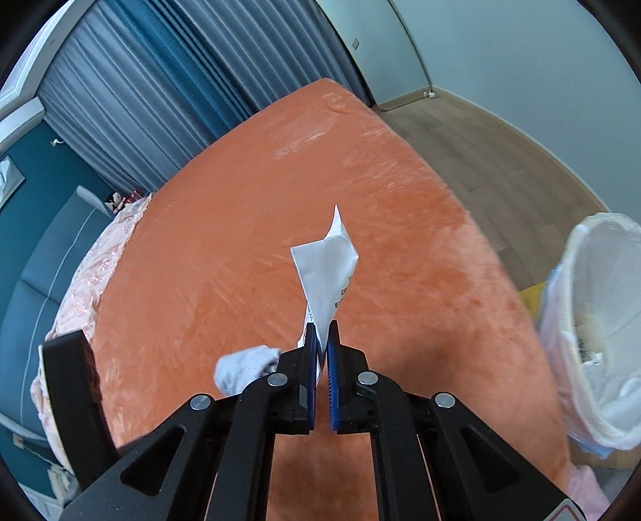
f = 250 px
Operator: Report the depth value at the spot at <269, 62>.
Robot: The distance from the camera to the spot at <269, 62> is 124.3 centimeters.
Operator: How far does the camera sit from the spot at <260, 237>?
Robot: The spot at <260, 237> has a depth from the camera of 43.2 centimeters.
Operator: Give the depth of the spot at <156, 366> relative to the camera.
Robot: From the lens, the spot at <156, 366> is about 39.4 centimeters away.
Operator: From where the camera is, is the spot at <168, 293> the more distant one compared to the spot at <499, 304>? Answer yes or no.
Robot: yes
Operator: Out of the spot at <373, 365> and the spot at <193, 440>, which is closer in?
Robot: Between the spot at <373, 365> and the spot at <193, 440>, the one more in the foreground is the spot at <193, 440>.
Operator: Not the pixel distance, the real one: how far is the spot at <260, 237> from the spot at <269, 62>?
Robot: The distance from the spot at <260, 237> to the spot at <269, 62> is 160.3 centimeters.
Operator: Using depth, how far is the spot at <168, 293> from the spot at <373, 365>?
Robot: From the spot at <168, 293> to the spot at <373, 365> it is 50.6 centimeters.
Operator: Give an estimate of the distance between the spot at <499, 304> and the spot at <156, 366>.
Robot: The distance from the spot at <499, 304> to the spot at <156, 366> is 56.8 centimeters.
